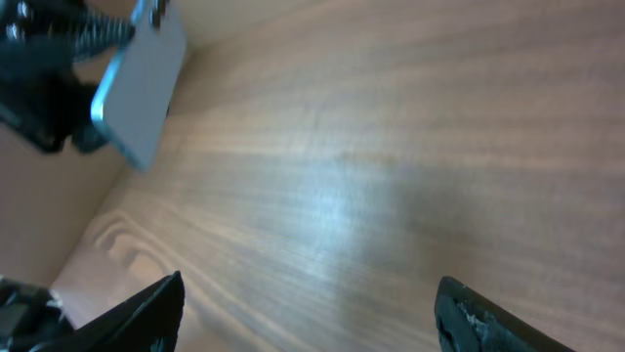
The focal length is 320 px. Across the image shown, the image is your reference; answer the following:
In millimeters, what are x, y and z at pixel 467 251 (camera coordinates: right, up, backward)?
(144, -70, -288)

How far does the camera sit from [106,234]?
0.738 metres

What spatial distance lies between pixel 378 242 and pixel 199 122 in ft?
1.818

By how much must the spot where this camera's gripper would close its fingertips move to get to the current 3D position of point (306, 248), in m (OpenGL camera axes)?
(-0.004, -0.056, -0.297)

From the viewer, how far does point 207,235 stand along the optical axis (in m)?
0.518

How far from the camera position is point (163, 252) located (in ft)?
1.862

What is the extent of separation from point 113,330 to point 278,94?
0.570 m

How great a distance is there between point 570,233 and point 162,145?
0.811 metres

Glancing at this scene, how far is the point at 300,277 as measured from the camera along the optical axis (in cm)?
37.7

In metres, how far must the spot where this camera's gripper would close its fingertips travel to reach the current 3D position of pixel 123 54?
0.198

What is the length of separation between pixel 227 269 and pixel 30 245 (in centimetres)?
61.5

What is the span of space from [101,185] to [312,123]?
669 mm

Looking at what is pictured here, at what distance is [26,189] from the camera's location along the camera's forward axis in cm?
73.0

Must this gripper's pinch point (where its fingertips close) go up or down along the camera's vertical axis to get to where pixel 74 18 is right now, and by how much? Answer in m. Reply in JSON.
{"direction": "up", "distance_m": 0.136}

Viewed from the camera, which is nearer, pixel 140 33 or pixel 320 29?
pixel 140 33

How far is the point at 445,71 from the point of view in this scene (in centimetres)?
40.0

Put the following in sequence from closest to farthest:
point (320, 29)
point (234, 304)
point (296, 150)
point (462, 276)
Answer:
point (462, 276)
point (234, 304)
point (296, 150)
point (320, 29)

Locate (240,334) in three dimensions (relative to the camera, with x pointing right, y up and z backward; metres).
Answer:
(-0.084, -0.196, -0.387)

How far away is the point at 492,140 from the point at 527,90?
6.6 centimetres

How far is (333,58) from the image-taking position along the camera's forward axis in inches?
21.85

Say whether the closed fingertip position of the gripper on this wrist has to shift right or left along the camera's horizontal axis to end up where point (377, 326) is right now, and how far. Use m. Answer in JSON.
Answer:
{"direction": "right", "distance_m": 0.065}

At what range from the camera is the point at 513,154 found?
0.305m

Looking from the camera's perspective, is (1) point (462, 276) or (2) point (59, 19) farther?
(1) point (462, 276)

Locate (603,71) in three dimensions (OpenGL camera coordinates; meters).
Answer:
(0.275, 0.097, -0.294)

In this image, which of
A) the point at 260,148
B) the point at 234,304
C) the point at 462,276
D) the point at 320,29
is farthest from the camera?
the point at 320,29

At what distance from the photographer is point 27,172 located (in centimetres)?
73.0

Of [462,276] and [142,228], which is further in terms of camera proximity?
[142,228]
